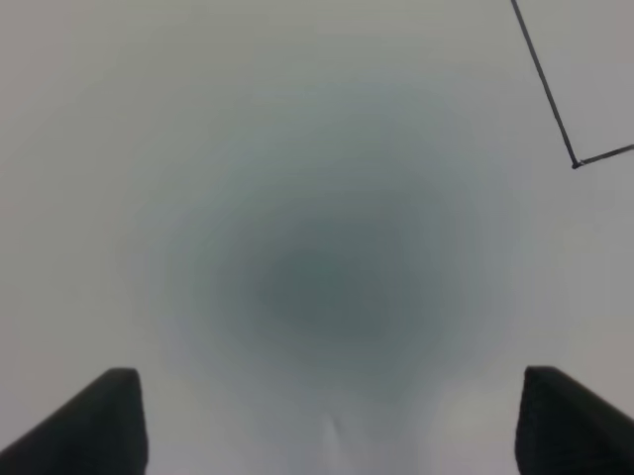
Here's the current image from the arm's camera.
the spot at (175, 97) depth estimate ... 14.8 inches.
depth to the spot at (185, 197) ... 14.5 inches.
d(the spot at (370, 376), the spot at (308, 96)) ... 6.7 inches.
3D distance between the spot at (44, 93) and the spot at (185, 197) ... 4.6 inches.
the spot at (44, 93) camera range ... 15.3 inches.
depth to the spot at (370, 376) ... 13.5 inches.
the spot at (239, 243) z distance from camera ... 14.2 inches.
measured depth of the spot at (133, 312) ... 14.4 inches.
